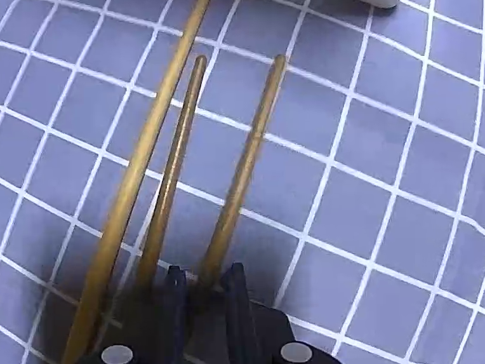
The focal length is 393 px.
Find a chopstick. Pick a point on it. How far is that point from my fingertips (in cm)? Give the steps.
Where the fingertips would meet: pixel (204, 294), depth ≈ 12.9 cm
Chopstick: pixel (249, 147), depth ≈ 13.6 cm
Forward = object depth − fingertip depth = 13.6 − 12.9 = 0.7 cm
Right of the fingertips ≈ 1.5 cm
Down from the fingertips ≈ -5.0 cm
Distance = √(forward² + right² + down²) = √(0.7² + 1.5² + (-5.0)²) = 5.3 cm
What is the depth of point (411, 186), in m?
0.127
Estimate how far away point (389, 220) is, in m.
0.126
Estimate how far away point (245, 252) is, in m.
0.131
